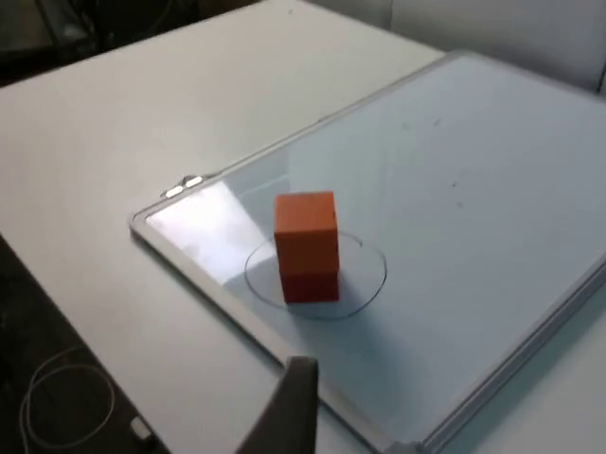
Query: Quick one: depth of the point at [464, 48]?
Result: About 93.7 centimeters from the camera.
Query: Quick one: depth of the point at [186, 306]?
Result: About 53.1 centimeters from the camera.
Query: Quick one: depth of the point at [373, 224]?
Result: About 59.6 centimeters from the camera.
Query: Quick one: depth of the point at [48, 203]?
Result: About 66.0 centimeters from the camera.
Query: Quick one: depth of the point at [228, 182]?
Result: About 66.8 centimeters from the camera.
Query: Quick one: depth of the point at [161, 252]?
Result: About 58.1 centimeters from the camera.
